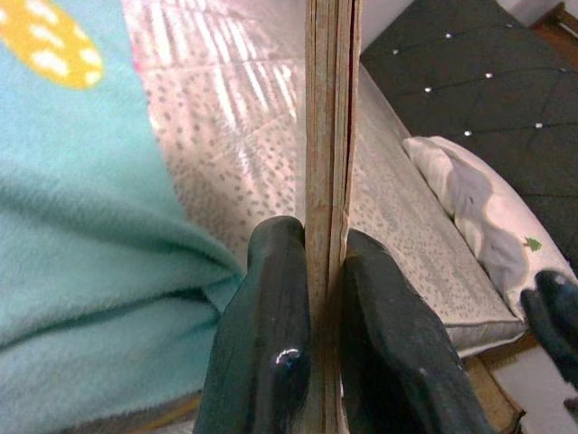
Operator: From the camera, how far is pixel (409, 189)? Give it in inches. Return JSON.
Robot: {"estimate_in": 32.4}
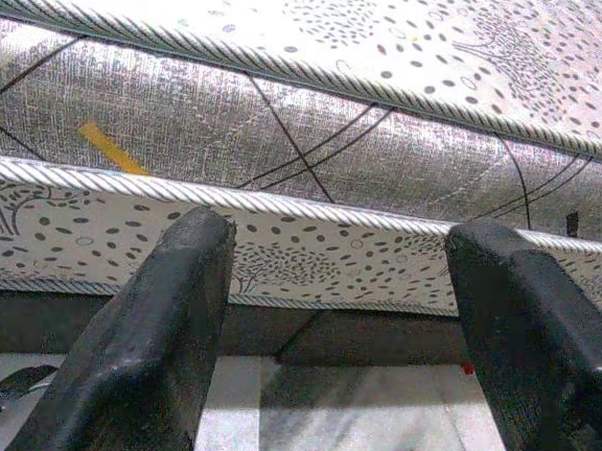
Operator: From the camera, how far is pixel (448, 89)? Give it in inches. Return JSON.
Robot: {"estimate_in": 9.4}
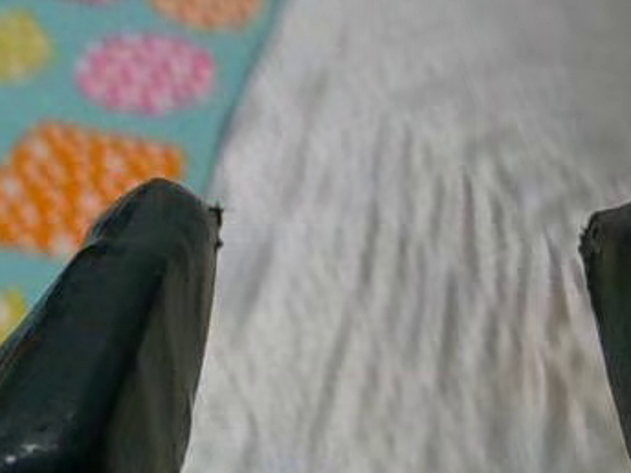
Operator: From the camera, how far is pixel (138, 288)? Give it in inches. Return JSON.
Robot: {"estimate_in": 2.8}
